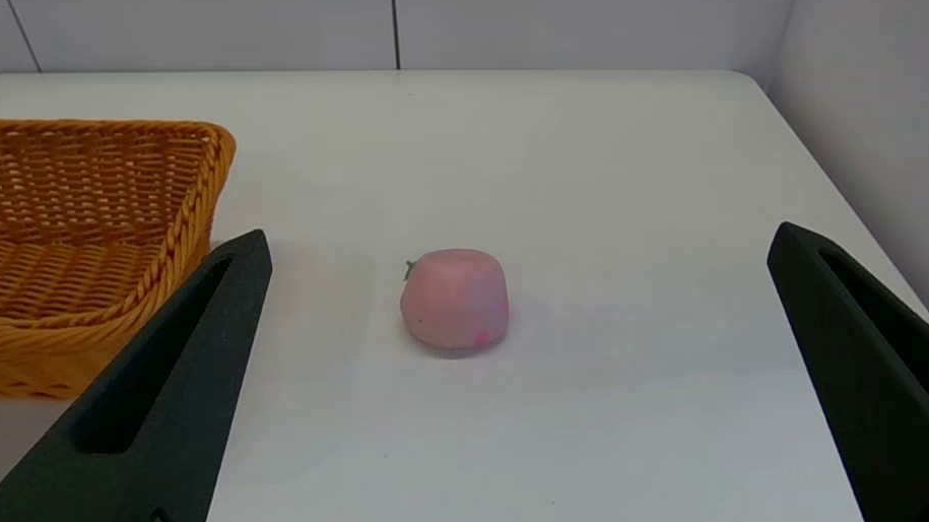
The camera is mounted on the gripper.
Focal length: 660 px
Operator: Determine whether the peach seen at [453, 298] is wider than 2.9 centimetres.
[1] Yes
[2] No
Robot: [1] Yes
